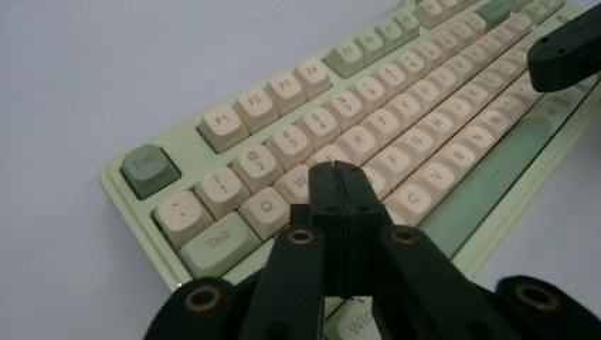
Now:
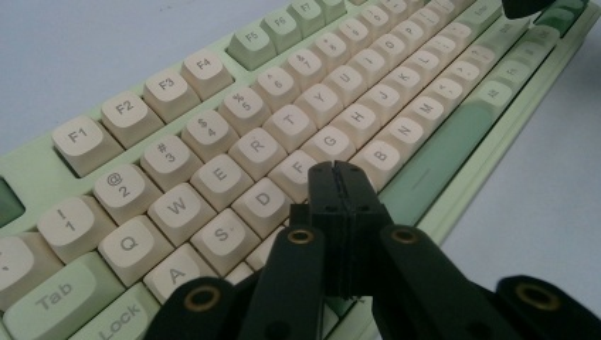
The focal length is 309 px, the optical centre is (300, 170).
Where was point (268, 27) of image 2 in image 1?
[360, 44]
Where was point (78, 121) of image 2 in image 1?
[222, 108]
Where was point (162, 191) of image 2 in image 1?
[283, 170]
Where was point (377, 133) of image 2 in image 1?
[453, 138]
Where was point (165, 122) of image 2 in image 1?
[280, 115]
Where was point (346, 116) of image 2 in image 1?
[427, 122]
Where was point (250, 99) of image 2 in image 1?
[350, 102]
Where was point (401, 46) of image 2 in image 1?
[470, 66]
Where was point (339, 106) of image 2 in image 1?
[420, 114]
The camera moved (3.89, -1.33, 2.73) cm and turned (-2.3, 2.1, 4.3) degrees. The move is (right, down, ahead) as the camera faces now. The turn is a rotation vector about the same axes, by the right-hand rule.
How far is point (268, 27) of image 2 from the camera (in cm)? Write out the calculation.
Same point in image 1: (360, 44)
Lens distortion: small
Without the rotation = (360, 44) rotated by (2.3, -2.1, -4.3) degrees = (339, 26)
Parallax in x = 339 - 268 = 71 px
Pixels from centre = 339 - 300 = 39 px
Depth = (focal length · move right - pixels from centre · move ahead) / parallax = (309 · 3.89 - 39 · 2.73) / 71 = (1202.01 - 106.47) / 71 = 1095.54 / 71 = 15.4 cm
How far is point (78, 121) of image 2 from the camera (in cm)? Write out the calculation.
Same point in image 1: (222, 108)
Lens distortion: small
Without the rotation = (222, 108) rotated by (2.3, -2.1, -4.3) degrees = (204, 101)
Parallax in x = 204 - 78 = 126 px
Pixels from centre = 204 - 300 = -96 px
Depth = (focal length · move right - pixels from centre · move ahead) / parallax = (309 · 3.89 - (-96) · 2.73) / 126 = (1202.01 - (-262.08)) / 126 = 1464.09 / 126 = 11.6 cm
